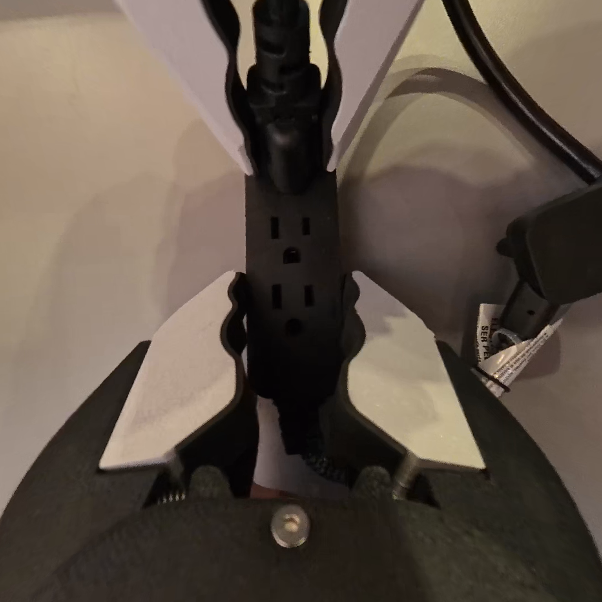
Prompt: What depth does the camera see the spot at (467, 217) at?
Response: 150 millimeters

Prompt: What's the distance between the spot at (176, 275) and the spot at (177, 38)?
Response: 97 millimeters

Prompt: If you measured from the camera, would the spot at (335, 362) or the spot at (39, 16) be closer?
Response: the spot at (335, 362)

